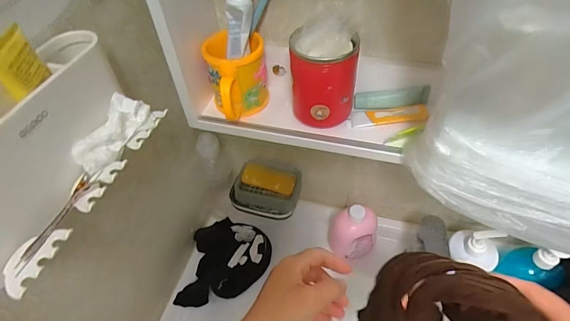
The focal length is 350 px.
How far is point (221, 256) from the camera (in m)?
0.666
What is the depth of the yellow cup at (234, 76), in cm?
49.7
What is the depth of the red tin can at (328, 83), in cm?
46.1
